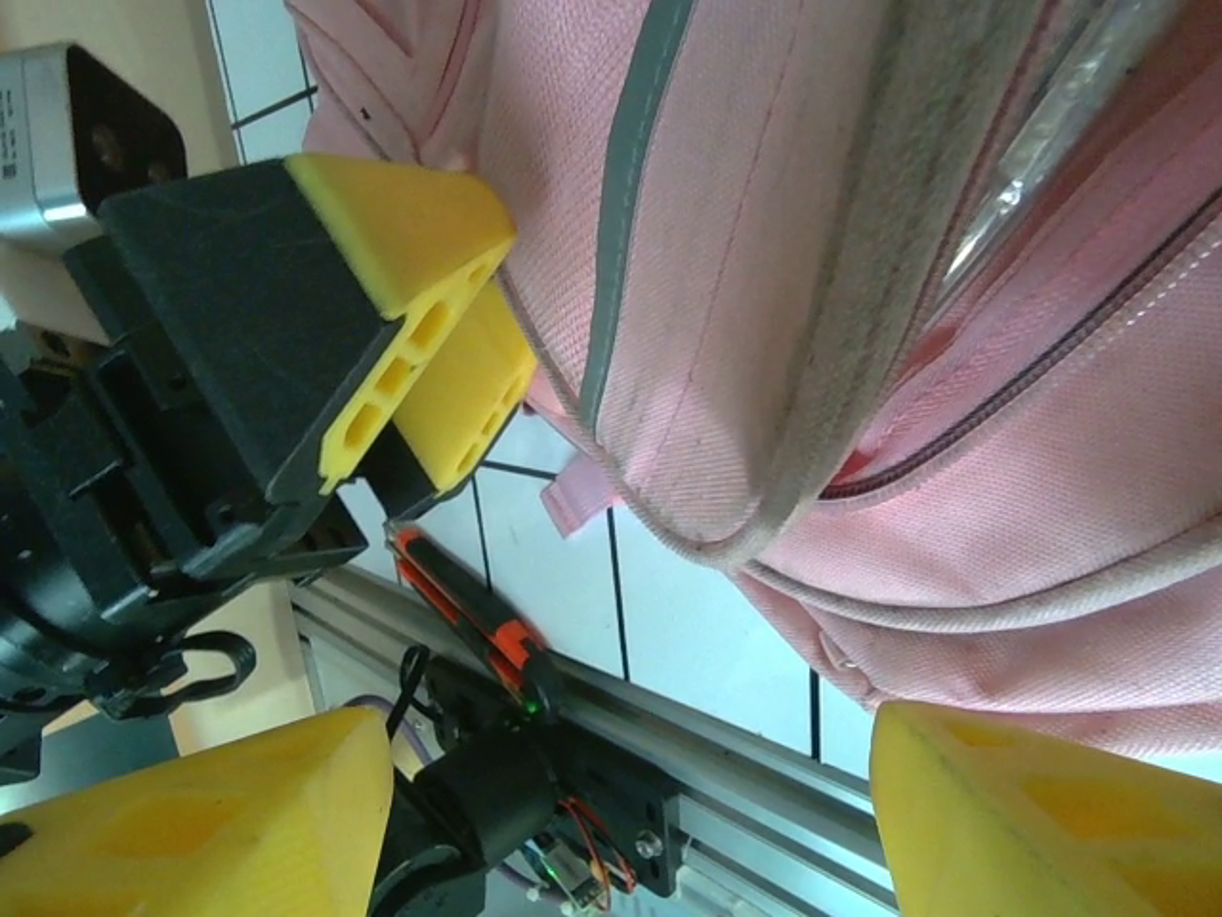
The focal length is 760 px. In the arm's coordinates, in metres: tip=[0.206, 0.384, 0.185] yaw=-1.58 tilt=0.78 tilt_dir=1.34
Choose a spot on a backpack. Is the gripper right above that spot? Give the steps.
Backpack: at (982, 444)
Where the gripper would land: (890, 561)
Gap right in the picture ≈ 0.015 m
Gap up in the picture ≈ 0.026 m
Picture right, in the arm's axes = (cos(yaw), sin(yaw)) = (cos(-1.58), sin(-1.58)) = (-0.009, -1.000)
Picture up, in the arm's axes = (-sin(yaw), cos(yaw)) = (1.000, -0.009)
Move = gap right × picture right + gap up × picture up = 0.015 × (-0.009, -1.000) + 0.026 × (1.000, -0.009) = (0.026, -0.015) m
New position = tip + move = (0.206, 0.384) + (0.026, -0.015) = (0.232, 0.369) m
Distance to move = √(0.026² + (-0.015)²) = 0.030 m
Lined up (within 0.02 m)? 0.030 ≥ 0.02, so no
